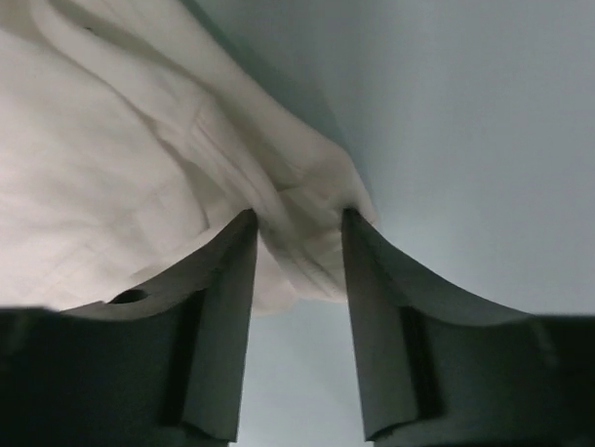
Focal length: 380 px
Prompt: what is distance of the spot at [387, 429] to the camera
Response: 86mm.

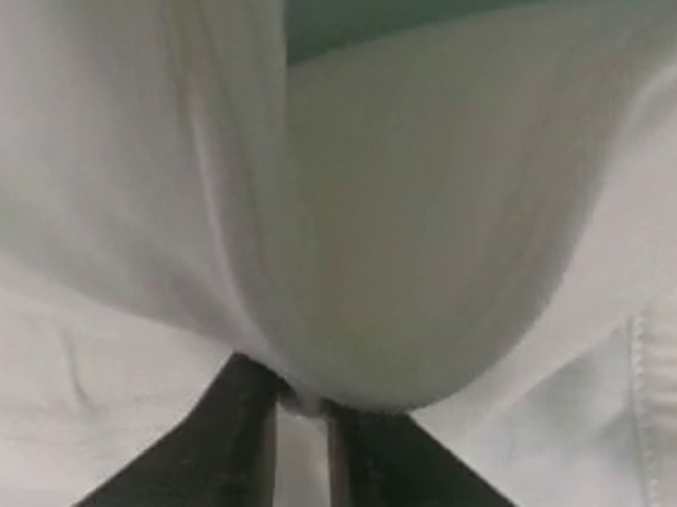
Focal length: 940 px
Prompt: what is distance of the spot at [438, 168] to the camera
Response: 135mm.

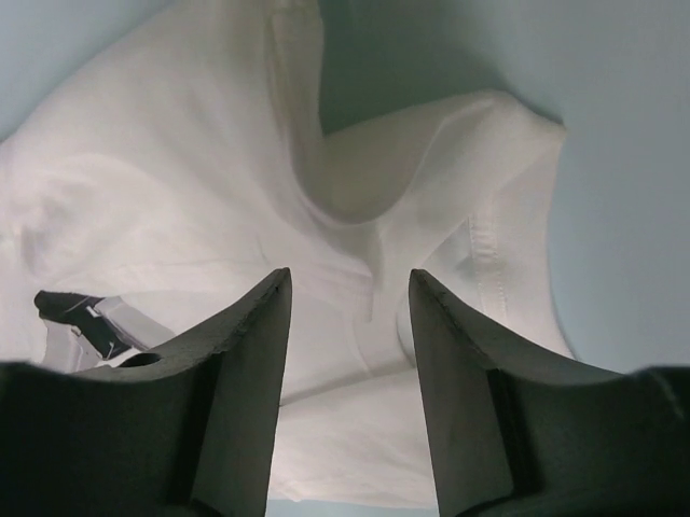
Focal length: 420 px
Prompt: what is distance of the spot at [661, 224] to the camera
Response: 149mm.

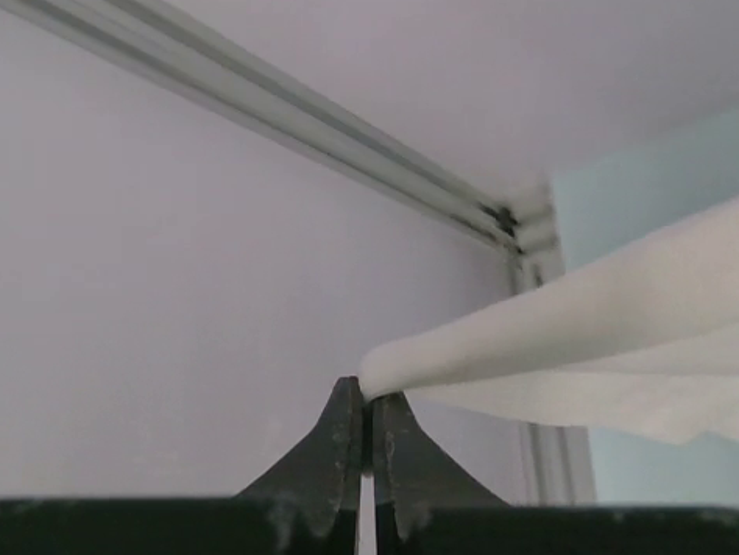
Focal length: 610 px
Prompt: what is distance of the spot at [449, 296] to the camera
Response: 500mm.

